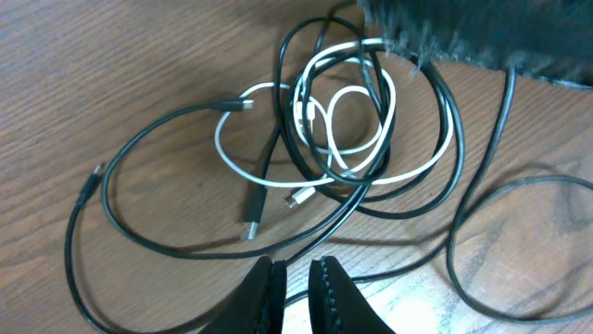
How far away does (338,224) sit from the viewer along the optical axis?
9.44 inches

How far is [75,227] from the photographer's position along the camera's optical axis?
23.7 cm

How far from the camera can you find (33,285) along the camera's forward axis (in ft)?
0.755

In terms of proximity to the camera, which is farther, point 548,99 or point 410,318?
point 548,99

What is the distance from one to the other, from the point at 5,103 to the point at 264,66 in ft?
0.719

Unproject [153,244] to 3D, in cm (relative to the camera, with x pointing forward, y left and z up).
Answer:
(23.6, 11.4, -6.1)

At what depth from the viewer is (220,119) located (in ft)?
0.824

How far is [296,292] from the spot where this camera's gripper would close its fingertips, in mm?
153

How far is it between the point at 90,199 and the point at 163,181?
0.060m

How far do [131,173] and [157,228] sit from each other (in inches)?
1.99

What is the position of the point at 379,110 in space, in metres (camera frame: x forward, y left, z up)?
(0.253, -0.068, 0.047)

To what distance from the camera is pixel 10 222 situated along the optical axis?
23.6cm

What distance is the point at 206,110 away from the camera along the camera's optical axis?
0.253m

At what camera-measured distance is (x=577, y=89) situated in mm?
263

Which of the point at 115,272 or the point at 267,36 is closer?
the point at 115,272

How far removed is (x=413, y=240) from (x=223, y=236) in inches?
5.99

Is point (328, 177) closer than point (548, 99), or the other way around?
point (328, 177)

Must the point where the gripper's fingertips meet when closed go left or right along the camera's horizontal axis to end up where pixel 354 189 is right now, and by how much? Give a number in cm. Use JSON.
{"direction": "right", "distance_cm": 4.6}

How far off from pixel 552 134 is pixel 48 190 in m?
0.424

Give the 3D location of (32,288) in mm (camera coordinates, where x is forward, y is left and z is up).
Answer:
(230, 205, -93)

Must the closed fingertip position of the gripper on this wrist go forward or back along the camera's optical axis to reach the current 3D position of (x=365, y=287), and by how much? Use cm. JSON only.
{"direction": "forward", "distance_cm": 14.0}

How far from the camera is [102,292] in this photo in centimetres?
23.0

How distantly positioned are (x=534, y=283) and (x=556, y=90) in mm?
167

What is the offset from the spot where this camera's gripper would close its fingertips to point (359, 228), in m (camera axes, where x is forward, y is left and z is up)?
(0.147, -0.050, -0.016)

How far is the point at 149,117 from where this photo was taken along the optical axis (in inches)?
9.87
